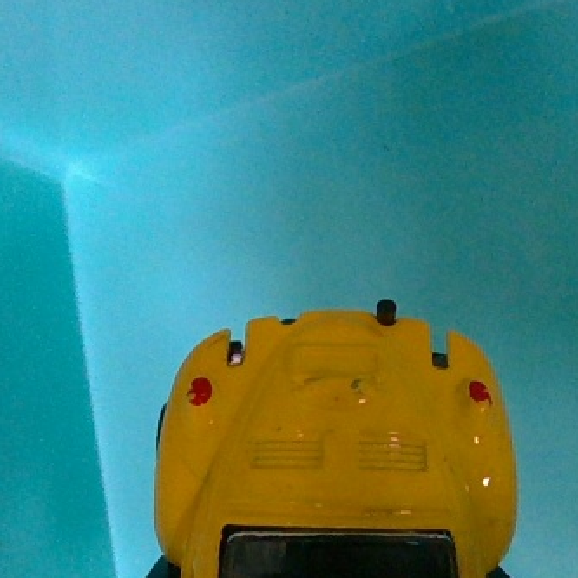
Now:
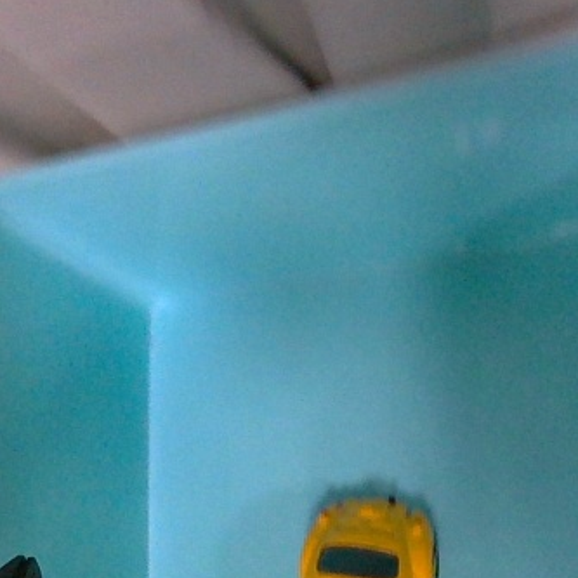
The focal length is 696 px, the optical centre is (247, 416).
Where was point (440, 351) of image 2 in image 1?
[421, 176]
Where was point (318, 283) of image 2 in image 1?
[259, 110]
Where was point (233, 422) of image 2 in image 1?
[178, 304]
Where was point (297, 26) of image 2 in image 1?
out of view
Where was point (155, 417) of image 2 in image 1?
[87, 310]
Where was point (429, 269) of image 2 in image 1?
[399, 68]
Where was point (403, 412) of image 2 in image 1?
[382, 262]
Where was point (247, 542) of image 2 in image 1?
hidden
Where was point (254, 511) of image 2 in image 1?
hidden
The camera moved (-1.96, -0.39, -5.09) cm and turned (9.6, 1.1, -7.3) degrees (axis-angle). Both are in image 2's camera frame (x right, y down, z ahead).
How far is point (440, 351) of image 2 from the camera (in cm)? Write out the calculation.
Match in image 1: (421, 176)
Lens distortion: small
With the camera's turn undone = (421, 176) rotated by (-9.6, -1.1, 7.3) degrees = (421, 323)
Disparity in y = 323 - 351 = -28 px
Pixels from centre = 323 - 416 = -93 px
Depth = (focal length * move down - pixels from centre * move ahead) / disparity = (696 * (-0.39) - (-93) * (-5.09)) / (-28) = (-271.44 - 473.37) / (-28) = -744.81 / (-28) = 26.6 cm
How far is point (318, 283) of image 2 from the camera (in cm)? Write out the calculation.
Match in image 1: (259, 110)
Lens distortion: small
With the camera's turn undone = (259, 110) rotated by (-9.6, -1.1, 7.3) degrees = (275, 243)
Disparity in x = 275 - 318 = -43 px
Pixels from centre = 275 - 247 = 28 px
Depth = (focal length * move right - pixels from centre * move ahead) / disparity = (696 * (-1.96) - 28 * (-5.09)) / (-43) = (-1364.16 - (-142.52)) / (-43) = -1221.64 / (-43) = 28.4 cm
